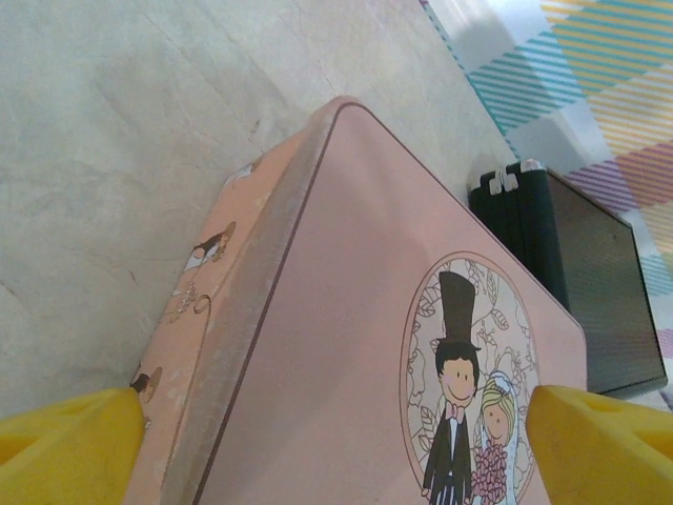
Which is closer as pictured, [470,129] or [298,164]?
[298,164]

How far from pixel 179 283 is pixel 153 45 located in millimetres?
118

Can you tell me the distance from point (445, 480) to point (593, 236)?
33.4 centimetres

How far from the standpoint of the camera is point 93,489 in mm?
75

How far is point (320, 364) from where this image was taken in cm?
12.4

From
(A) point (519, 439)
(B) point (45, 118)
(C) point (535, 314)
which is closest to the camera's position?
(B) point (45, 118)

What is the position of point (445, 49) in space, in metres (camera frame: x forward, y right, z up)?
(0.406, 0.114, 0.202)

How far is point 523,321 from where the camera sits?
0.216 metres

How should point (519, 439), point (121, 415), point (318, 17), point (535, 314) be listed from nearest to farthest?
1. point (121, 415)
2. point (519, 439)
3. point (535, 314)
4. point (318, 17)

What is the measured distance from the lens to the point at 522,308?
0.218 meters

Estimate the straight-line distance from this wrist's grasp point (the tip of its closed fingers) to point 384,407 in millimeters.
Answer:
51

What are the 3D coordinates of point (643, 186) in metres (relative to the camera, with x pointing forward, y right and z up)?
(0.479, 0.366, 0.079)

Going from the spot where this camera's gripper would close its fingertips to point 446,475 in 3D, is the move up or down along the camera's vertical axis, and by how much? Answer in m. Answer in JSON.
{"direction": "down", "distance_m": 0.047}

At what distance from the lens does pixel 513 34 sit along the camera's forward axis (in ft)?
1.326

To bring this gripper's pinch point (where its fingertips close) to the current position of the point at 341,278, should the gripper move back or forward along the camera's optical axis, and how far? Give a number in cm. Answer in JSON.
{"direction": "forward", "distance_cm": 4.3}

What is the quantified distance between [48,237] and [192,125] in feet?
0.280

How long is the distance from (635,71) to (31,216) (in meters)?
0.497

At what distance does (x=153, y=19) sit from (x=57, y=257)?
0.126 metres

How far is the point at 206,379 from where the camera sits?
109mm

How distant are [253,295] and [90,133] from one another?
4.59 inches

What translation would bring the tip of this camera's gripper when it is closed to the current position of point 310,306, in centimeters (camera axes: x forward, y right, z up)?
(3.3, -0.7, 1.9)

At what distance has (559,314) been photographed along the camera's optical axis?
25.2cm

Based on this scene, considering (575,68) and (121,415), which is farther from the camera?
(575,68)

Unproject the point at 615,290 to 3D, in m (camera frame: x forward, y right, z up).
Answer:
(0.413, 0.288, -0.037)

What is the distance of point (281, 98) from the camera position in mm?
249

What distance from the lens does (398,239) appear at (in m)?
0.159

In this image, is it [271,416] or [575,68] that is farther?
[575,68]
